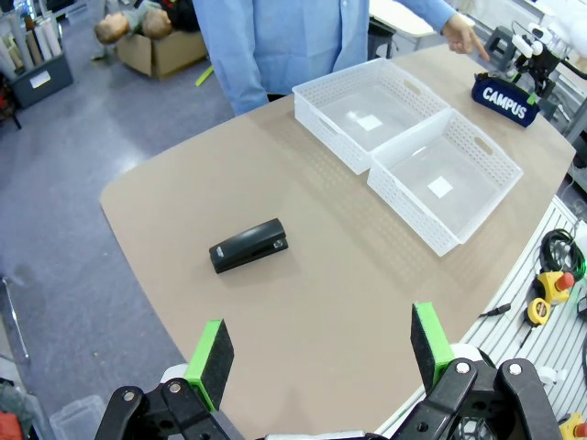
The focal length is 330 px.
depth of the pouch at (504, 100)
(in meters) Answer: 0.777
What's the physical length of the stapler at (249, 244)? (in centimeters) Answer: 11.4
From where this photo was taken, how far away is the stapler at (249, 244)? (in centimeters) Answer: 47.7
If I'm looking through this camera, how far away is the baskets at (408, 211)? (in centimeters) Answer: 54.5
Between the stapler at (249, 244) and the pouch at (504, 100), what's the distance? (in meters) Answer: 0.829
